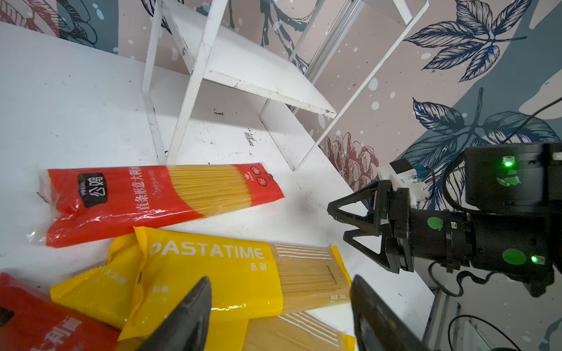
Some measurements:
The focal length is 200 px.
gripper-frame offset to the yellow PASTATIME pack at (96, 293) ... 0.151 m to the left, then 0.070 m down, then 0.045 m forward
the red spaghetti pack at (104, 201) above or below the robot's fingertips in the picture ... Above
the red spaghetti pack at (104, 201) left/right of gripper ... Left
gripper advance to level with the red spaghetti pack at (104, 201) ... 0.105 m
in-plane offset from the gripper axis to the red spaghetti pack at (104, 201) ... 0.174 m to the left, then 0.027 m down
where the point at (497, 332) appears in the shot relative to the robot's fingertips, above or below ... Below
